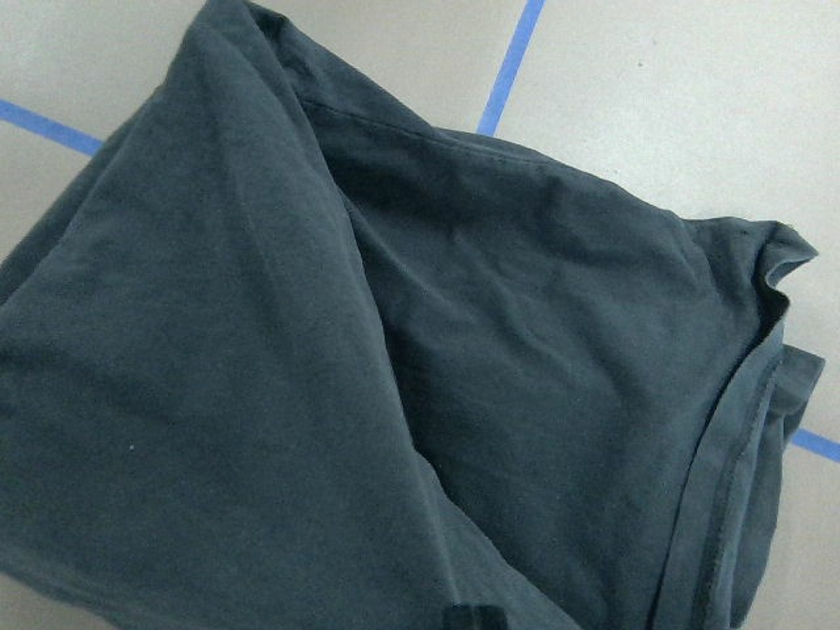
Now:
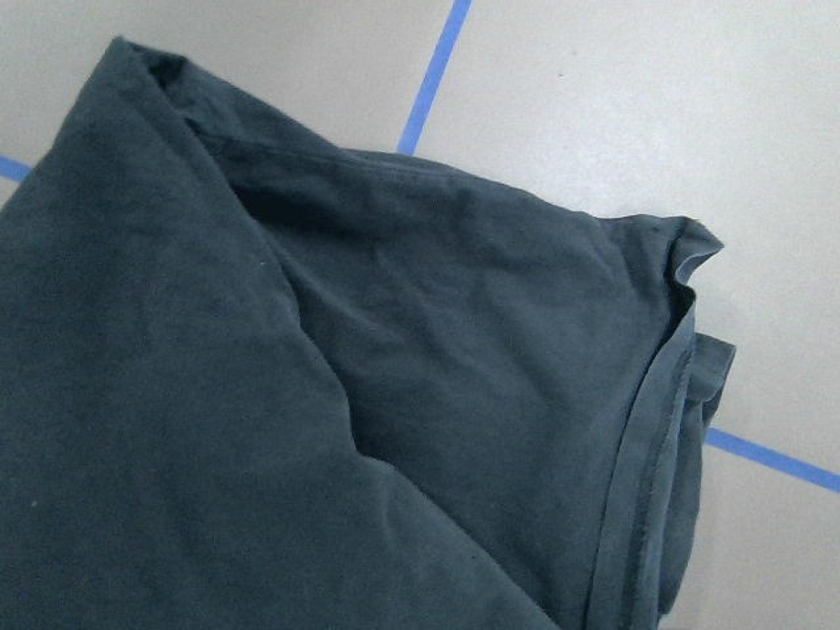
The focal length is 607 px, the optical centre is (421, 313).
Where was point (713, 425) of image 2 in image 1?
[800, 430]
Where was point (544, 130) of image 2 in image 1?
[624, 119]
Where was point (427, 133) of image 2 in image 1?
[505, 118]
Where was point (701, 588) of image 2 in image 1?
[785, 600]
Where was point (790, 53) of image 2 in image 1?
out of view
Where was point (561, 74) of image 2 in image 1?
[641, 62]
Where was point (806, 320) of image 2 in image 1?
out of view
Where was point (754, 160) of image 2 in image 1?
out of view
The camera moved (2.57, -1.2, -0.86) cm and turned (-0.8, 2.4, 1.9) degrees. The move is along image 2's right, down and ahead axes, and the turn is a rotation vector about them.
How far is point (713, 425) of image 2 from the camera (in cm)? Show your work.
In image 1: (800, 430)
Lens distortion: small
With the camera's turn undone = (800, 430) rotated by (0.8, -2.4, -1.9) degrees = (768, 407)
Shift in x = 768 − 713 = 55 px
Pixels from centre = 768 − 421 = 347 px
Depth = (focal length × move right − pixels from centre × move ahead) ÷ shift = (607 × 2.57 − 347 × (-0.86)) ÷ 55 = (1559.99 − (-298.42)) ÷ 55 = 1858.41 ÷ 55 = 33.8 cm
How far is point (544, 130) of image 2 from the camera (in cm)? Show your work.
In image 1: (624, 119)
Lens distortion: small
With the camera's turn undone = (624, 119) rotated by (0.8, -2.4, -1.9) degrees = (590, 106)
Shift in x = 590 − 544 = 46 px
Pixels from centre = 590 − 421 = 169 px
Depth = (focal length × move right − pixels from centre × move ahead) ÷ shift = (607 × 2.57 − 169 × (-0.86)) ÷ 46 = (1559.99 − (-145.34)) ÷ 46 = 1705.33 ÷ 46 = 37.1 cm
